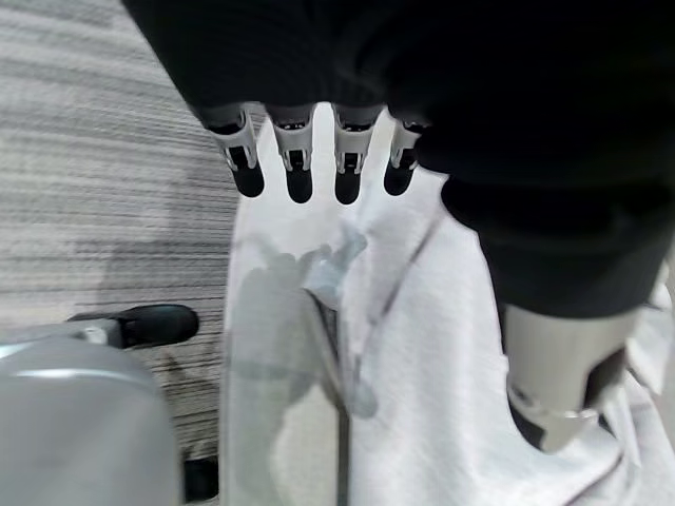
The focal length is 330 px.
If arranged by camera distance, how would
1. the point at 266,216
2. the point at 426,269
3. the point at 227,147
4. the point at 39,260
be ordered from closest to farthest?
the point at 227,147 < the point at 426,269 < the point at 266,216 < the point at 39,260

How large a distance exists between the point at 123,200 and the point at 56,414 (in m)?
0.49

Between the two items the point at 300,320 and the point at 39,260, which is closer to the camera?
the point at 300,320

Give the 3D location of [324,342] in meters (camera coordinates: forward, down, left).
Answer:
(0.265, 0.057, 0.016)

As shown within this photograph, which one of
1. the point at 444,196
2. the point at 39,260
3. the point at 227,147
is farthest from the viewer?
the point at 39,260

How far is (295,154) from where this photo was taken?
15.2 centimetres

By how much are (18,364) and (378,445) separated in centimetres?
23.9

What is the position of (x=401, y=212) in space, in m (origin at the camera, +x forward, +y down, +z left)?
(0.248, -0.045, -0.043)

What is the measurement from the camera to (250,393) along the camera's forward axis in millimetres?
283

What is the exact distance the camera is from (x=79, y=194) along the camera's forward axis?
55.3cm

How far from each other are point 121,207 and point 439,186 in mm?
564

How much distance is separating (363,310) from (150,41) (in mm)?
204

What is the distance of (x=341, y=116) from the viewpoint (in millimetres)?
122

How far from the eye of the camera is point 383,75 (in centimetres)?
5.5

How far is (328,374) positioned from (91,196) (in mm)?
551

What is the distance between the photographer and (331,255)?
26.2cm

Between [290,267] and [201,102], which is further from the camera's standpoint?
[290,267]

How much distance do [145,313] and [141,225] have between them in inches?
6.19

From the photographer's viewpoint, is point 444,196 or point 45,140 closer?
point 444,196

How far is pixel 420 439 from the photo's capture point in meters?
0.24

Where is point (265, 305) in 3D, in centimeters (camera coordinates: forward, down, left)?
(29.3, 3.0, 7.0)

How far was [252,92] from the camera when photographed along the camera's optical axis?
0.07 metres

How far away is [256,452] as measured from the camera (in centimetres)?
27.4
